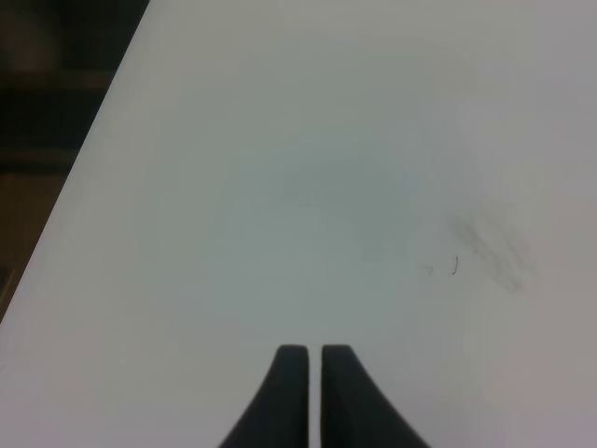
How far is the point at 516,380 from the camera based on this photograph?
32.5cm

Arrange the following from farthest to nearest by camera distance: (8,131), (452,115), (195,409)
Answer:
(8,131) → (452,115) → (195,409)

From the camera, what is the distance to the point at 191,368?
35.2cm

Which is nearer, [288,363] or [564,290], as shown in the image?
[288,363]

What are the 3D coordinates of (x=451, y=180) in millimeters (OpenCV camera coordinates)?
(103, -33, 398)

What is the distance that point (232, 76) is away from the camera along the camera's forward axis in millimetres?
477

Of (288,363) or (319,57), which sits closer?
(288,363)

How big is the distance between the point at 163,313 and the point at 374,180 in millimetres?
172

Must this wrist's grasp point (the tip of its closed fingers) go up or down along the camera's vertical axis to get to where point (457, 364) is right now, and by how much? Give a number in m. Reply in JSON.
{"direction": "down", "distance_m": 0.050}

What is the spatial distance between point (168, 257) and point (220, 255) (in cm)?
3.7

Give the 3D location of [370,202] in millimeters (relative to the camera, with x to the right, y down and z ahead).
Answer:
(47, -18, 396)

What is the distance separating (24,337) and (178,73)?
24.4 cm

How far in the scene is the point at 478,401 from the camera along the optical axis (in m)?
0.322

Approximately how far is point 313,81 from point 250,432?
40.7 centimetres

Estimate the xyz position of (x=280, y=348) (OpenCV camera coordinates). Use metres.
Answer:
(-0.014, 0.074, 0.346)

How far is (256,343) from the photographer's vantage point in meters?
0.354

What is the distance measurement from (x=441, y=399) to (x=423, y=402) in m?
0.011

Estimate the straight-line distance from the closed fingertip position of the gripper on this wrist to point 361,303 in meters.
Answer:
0.238

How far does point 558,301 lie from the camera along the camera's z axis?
0.346 m

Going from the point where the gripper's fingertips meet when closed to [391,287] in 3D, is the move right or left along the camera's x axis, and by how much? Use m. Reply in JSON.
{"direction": "right", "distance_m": 0.053}

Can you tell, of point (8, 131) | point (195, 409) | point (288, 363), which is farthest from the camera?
point (8, 131)

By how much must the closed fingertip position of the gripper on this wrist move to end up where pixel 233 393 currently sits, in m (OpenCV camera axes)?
(-0.045, 0.069, 0.217)

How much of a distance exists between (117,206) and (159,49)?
0.165 meters

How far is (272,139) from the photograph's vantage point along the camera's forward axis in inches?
17.17

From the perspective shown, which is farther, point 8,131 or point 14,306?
point 8,131

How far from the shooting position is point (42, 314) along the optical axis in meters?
0.385

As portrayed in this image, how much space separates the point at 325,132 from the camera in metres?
0.434
